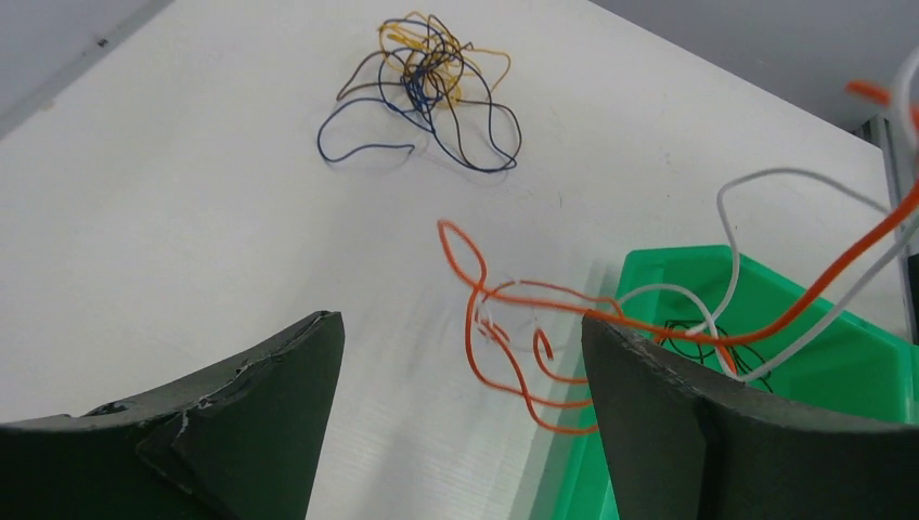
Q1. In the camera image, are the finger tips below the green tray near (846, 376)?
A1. No.

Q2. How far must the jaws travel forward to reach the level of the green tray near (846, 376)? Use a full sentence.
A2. Measured along the approach axis, the fingertips are short of the green tray near (846, 376) by 2.6 in.

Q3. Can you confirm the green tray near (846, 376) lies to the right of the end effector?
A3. Yes

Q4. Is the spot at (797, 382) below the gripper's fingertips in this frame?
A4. Yes.

